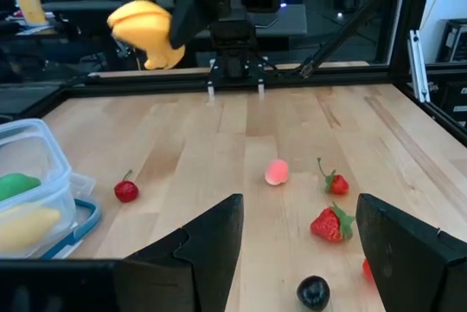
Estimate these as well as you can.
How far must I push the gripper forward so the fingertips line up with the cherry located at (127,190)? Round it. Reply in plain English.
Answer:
Only counting the approach direction, the cherry located at (127,190) is forward of the fingertip plane by 19 centimeters.
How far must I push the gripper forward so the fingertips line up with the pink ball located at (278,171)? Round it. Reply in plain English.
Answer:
Only counting the approach direction, the pink ball located at (278,171) is forward of the fingertip plane by 22 centimeters.
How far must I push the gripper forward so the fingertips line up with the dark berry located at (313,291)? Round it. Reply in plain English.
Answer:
Only counting the approach direction, the dark berry located at (313,291) is forward of the fingertip plane by 7 centimeters.
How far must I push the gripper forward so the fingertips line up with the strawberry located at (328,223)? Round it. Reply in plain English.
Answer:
Only counting the approach direction, the strawberry located at (328,223) is forward of the fingertip plane by 13 centimeters.
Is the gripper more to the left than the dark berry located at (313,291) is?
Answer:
Yes.
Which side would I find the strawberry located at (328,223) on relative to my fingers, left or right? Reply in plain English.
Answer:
To bring the tool in line with the strawberry located at (328,223), nudge it right.
